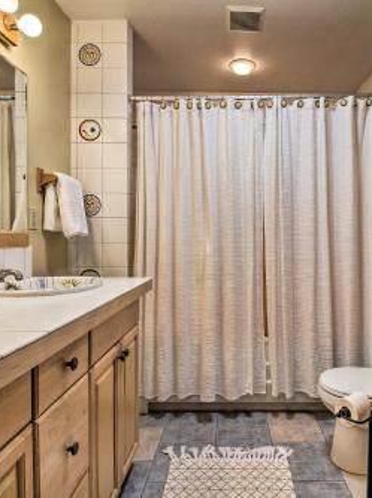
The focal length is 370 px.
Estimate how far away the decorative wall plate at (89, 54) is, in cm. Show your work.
Opposite edges: (77, 54), (102, 54)
True size ~ 14.1 cm
Apparent size = 102 - 77 = 25 px
Distance = focal length * true size / apparent size = 370 * 14.1 / 25 = 208.7 cm
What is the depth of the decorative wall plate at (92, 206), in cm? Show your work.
Opposite edges: (91, 193), (91, 217)
True size ~ 13.9 cm
Apparent size = 217 - 193 = 24 px
Distance = focal length * true size / apparent size = 370 * 13.9 / 24 = 214.3 cm
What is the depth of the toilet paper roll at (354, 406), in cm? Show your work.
Opposite edges: (335, 406), (371, 406)
True size ~ 11.1 cm
Apparent size = 371 - 335 = 36 px
Distance = focal length * true size / apparent size = 370 * 11.1 / 36 = 114.1 cm
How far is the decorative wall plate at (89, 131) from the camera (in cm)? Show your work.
Opposite edges: (77, 129), (101, 129)
True size ~ 14.0 cm
Apparent size = 101 - 77 = 24 px
Distance = focal length * true size / apparent size = 370 * 14.0 / 24 = 215.8 cm
